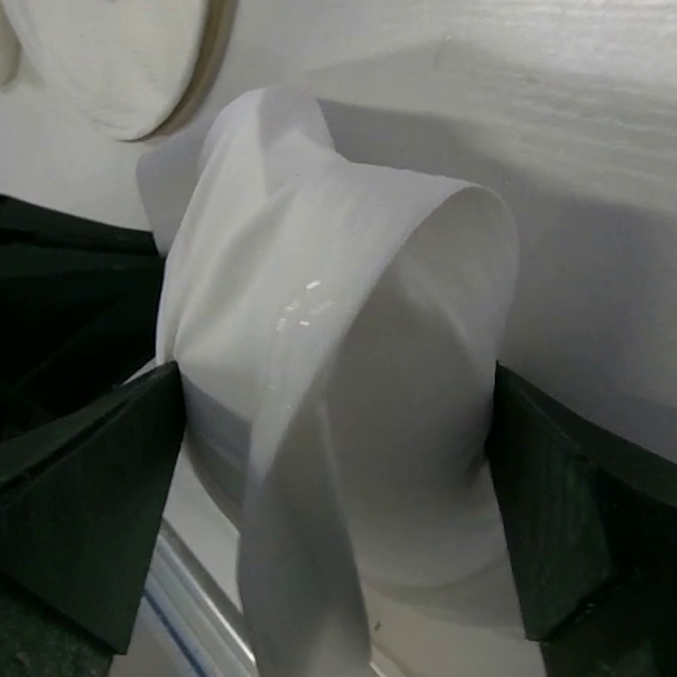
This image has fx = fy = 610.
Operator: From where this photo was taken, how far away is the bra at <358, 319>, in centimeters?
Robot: 10.7 centimeters
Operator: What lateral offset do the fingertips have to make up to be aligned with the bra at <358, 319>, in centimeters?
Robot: 0.6 centimeters to the right
